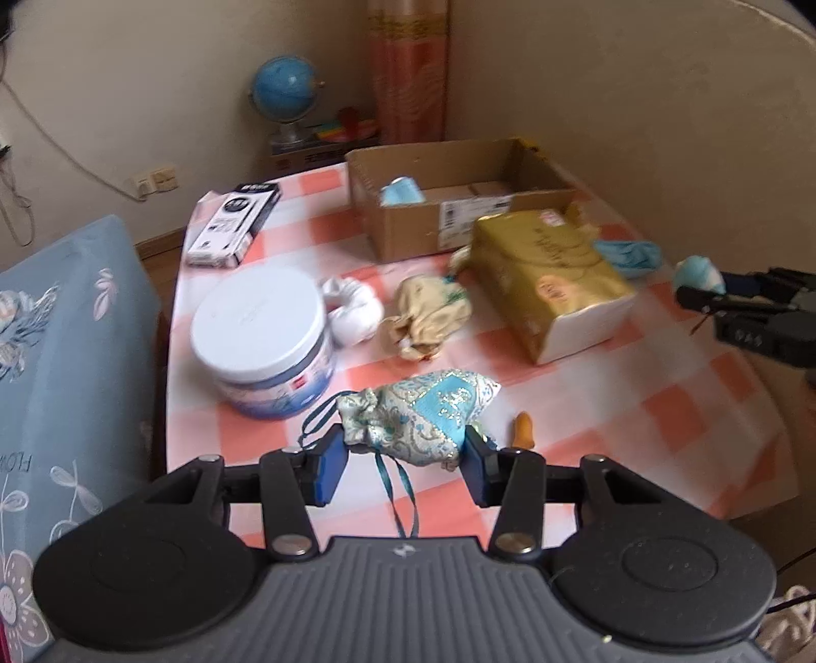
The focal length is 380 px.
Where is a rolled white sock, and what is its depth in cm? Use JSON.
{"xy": [355, 311], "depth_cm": 28.9}
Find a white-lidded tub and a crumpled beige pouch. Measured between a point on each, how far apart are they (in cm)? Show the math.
White-lidded tub: pixel (263, 332), depth ~ 23.8 cm
Crumpled beige pouch: pixel (429, 316), depth ~ 29.5 cm
Gap in the image plane ~ 11.2 cm
Depth gap = 29.5 - 23.8 = 5.7 cm
Straight-line distance = sqrt(gap in the image plane**2 + depth gap**2) = sqrt(11.2**2 + 5.7**2) = 12.6 cm
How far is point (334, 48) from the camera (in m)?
0.940
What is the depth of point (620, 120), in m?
0.394
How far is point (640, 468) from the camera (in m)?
0.238
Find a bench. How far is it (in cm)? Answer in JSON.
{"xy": [689, 408], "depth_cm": 26.6}
